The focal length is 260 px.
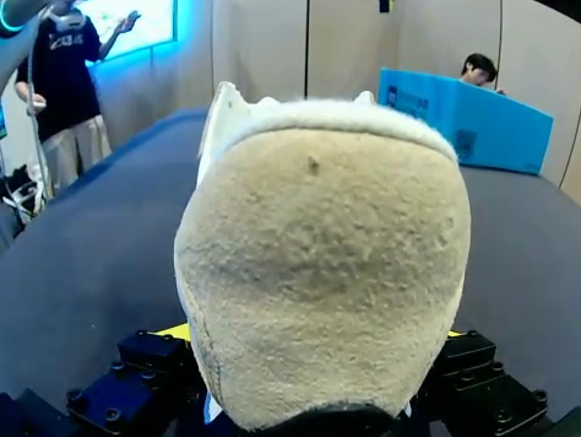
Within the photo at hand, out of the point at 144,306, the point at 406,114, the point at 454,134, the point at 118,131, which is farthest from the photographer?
the point at 118,131

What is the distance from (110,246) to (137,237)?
30 millimetres

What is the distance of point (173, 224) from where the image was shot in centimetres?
22.6

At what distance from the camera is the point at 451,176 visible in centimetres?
4.8

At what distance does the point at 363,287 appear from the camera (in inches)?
1.87

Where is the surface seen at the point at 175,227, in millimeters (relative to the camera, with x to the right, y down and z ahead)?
(-106, 8, 222)

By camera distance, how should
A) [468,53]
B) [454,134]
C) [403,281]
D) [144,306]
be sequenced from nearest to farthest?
[403,281]
[144,306]
[454,134]
[468,53]

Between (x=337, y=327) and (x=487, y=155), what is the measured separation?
472 mm

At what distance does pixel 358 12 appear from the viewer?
1260 millimetres

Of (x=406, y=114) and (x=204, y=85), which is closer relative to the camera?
(x=406, y=114)

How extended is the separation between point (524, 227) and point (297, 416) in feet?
1.05

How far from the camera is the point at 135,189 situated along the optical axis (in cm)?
29.4

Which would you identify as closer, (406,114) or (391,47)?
(406,114)

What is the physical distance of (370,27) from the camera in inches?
52.42

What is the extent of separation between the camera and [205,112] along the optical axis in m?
0.73

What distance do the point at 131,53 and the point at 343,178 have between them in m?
2.21

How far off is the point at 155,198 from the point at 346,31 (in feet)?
5.51

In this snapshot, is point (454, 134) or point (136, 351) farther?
point (454, 134)

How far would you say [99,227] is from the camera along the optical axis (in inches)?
8.79

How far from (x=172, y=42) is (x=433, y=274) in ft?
7.04

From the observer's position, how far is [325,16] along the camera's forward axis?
1259 mm

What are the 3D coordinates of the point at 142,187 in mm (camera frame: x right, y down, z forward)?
(-194, -42, 298)

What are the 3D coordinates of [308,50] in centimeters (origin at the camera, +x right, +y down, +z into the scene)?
(9.6, -107.9, 141.0)
